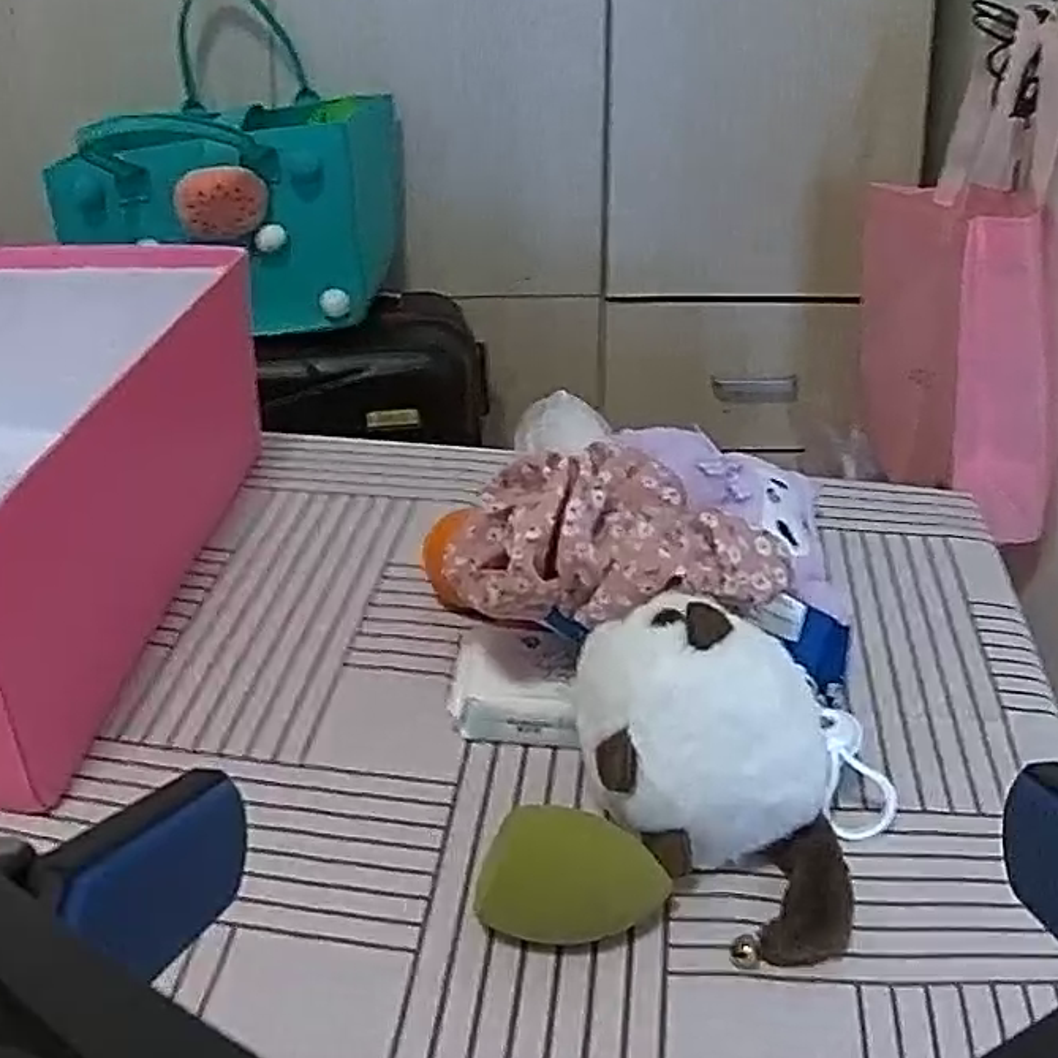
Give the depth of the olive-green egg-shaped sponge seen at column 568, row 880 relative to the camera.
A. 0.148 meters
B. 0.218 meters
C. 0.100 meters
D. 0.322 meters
D
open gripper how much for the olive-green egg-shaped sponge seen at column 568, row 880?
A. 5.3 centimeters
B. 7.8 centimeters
A
